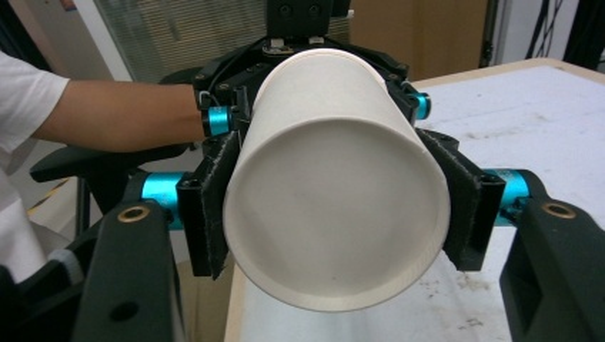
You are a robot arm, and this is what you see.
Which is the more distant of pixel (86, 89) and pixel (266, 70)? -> pixel (86, 89)
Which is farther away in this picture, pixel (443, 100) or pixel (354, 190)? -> pixel (443, 100)
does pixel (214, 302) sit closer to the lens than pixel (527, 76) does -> yep
